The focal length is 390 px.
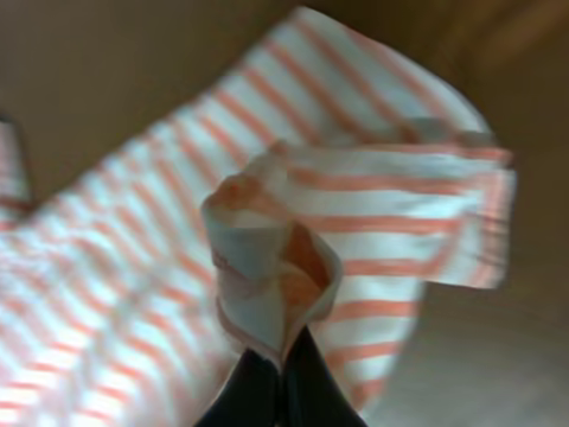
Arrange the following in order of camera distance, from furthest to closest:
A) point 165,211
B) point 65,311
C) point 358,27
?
point 65,311, point 165,211, point 358,27

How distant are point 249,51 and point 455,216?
0.537 feet

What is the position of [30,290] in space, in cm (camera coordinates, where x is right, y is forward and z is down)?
(-20.4, 30.6, 6.1)

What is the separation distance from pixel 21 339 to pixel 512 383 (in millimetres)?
348

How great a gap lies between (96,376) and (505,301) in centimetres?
27.7

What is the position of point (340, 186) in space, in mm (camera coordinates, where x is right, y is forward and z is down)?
(32, 217, -15)

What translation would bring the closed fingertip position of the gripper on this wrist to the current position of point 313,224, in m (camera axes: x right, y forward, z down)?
(0.017, 0.127, -0.028)

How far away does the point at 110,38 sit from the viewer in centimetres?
28.7

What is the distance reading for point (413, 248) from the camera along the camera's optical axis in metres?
0.209

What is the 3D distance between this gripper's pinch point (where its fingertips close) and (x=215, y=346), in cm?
17.4

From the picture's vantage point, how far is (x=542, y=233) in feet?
0.648

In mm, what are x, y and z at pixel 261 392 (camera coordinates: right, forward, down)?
(-4, 62, 29)

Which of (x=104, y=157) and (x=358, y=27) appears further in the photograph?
(x=104, y=157)

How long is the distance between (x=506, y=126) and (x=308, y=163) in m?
0.108

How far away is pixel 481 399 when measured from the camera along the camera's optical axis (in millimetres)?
205

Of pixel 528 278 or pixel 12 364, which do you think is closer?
pixel 528 278

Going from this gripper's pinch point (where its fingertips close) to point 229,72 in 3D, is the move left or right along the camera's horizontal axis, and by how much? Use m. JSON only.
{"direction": "left", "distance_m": 0.036}

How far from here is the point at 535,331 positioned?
19.8 cm

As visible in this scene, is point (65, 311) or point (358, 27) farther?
point (65, 311)

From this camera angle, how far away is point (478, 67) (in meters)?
0.208

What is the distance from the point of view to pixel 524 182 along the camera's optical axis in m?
0.200

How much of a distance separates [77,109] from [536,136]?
12.21 inches

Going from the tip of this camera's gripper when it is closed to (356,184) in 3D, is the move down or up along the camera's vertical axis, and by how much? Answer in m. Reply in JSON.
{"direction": "up", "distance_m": 0.051}

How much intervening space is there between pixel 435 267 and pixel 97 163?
24.6 cm

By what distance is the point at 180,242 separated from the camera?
26.2 centimetres

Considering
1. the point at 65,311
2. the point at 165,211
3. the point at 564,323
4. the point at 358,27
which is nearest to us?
the point at 564,323

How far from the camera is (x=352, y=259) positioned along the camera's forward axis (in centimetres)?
21.6
